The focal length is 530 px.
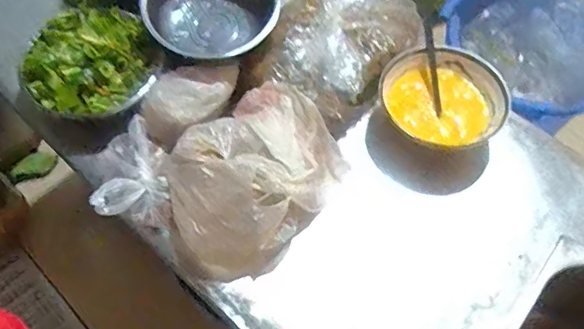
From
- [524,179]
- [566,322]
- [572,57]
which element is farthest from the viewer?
[572,57]

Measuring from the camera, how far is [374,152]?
903 mm

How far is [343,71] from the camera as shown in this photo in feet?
2.67

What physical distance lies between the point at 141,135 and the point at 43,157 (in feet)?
3.12

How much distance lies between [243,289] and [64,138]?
3.734ft

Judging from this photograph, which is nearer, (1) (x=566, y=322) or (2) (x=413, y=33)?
(1) (x=566, y=322)

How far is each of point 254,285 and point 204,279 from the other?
0.07m

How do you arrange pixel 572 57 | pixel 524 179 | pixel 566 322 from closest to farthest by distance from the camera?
pixel 566 322 < pixel 524 179 < pixel 572 57

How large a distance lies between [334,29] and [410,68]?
0.486ft

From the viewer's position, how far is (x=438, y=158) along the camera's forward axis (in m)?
0.87

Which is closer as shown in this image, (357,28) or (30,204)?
(357,28)

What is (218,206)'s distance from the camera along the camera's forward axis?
73.4cm

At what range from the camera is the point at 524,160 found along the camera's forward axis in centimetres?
88.3

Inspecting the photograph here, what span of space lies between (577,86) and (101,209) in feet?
4.05

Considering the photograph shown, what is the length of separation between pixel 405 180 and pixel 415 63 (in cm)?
19.4

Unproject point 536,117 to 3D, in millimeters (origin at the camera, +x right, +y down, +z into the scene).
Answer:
(619, -118, 1398)

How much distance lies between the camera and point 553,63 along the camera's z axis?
1.50 metres

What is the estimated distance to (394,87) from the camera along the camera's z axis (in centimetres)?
88.6

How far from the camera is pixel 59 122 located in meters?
1.62

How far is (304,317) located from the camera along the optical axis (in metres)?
0.74

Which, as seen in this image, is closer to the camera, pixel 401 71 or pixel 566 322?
pixel 566 322

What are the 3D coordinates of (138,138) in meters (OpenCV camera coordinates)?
(-0.245, -0.040, 0.822)

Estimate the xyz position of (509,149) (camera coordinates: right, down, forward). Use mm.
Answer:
(354, -23, 891)
